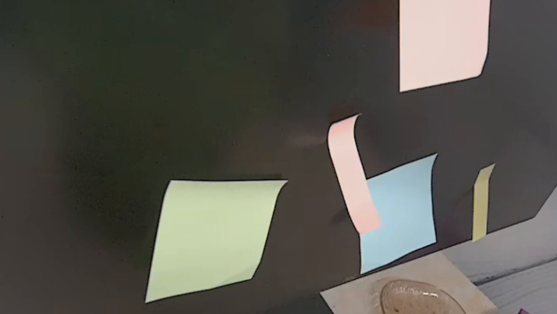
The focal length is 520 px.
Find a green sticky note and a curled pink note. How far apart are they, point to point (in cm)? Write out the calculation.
Green sticky note: at (218, 216), depth ≈ 30.8 cm
Curled pink note: at (342, 131), depth ≈ 32.0 cm
Difference in the image plane ≈ 8.8 cm
Depth difference = 32.0 - 30.8 = 1.2 cm
Distance = √(difference in the image plane² + depth difference²) = √(8.8² + 1.2²) = 8.9 cm
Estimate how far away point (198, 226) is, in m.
0.303
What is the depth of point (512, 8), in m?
0.338
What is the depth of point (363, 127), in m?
0.328
